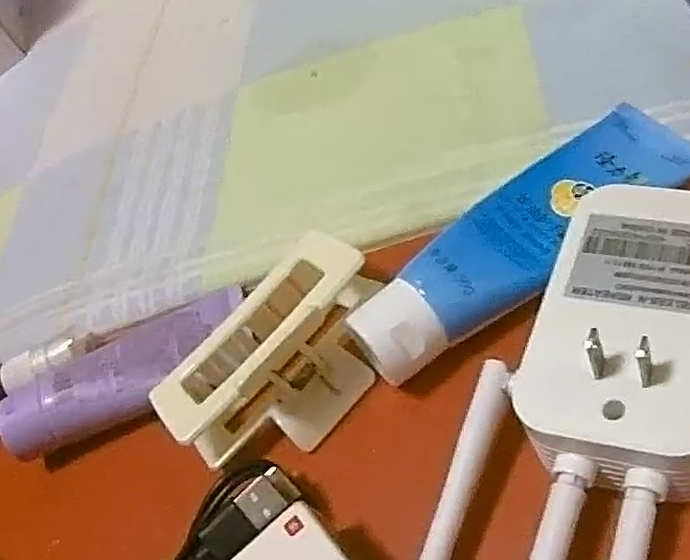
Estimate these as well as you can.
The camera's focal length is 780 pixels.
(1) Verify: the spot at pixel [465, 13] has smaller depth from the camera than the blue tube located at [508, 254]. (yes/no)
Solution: No.
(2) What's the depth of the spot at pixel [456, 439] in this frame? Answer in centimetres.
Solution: 23.8
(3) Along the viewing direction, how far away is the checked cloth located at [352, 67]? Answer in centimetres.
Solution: 37.4
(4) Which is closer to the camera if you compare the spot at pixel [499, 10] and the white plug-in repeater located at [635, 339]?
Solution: white plug-in repeater located at [635, 339]
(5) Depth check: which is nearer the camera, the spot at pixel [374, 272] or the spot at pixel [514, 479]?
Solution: spot at pixel [514, 479]
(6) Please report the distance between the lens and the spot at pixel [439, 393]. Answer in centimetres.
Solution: 25.0
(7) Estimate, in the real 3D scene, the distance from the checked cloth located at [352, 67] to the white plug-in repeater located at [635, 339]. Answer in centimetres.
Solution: 22.7
